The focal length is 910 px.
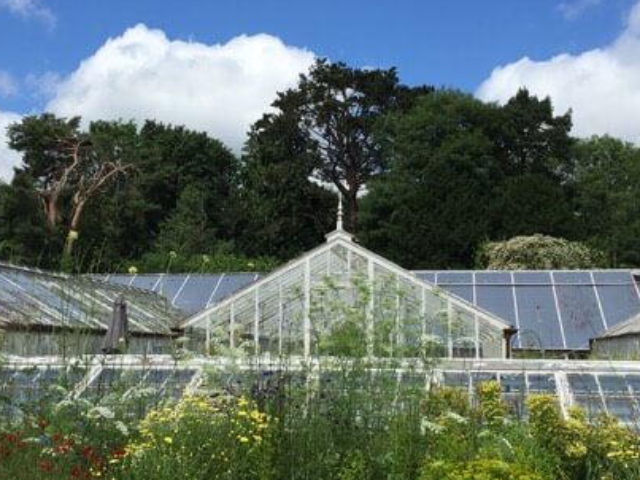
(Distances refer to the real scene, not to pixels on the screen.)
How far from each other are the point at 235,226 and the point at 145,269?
9.60 meters

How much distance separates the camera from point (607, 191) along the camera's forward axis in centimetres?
4630

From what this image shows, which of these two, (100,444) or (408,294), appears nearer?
(100,444)

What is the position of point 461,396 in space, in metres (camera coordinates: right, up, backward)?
(1.05, -1.16, -6.80)

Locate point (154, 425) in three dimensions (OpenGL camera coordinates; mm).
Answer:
(-1124, -1258, -6208)

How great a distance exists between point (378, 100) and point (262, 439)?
144 feet

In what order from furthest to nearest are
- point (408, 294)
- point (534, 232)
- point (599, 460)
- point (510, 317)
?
point (534, 232) > point (510, 317) > point (408, 294) > point (599, 460)

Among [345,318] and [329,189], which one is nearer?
[345,318]

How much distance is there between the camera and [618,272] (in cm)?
2836

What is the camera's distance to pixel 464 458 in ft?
18.3

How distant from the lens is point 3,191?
4216 cm

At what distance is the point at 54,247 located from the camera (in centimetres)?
3858

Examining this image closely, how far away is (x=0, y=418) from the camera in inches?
264

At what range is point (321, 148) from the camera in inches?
1891

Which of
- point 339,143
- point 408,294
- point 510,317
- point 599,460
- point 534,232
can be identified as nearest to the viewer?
point 599,460

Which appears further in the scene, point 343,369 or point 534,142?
point 534,142

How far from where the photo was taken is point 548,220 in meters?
41.2

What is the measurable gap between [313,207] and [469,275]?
18416 mm

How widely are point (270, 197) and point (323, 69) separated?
792 cm

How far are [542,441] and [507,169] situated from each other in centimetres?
4102

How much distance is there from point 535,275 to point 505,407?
2259cm

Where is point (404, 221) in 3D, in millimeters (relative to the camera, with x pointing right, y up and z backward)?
(3972, 865, -42993)

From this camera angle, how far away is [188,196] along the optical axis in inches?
1772
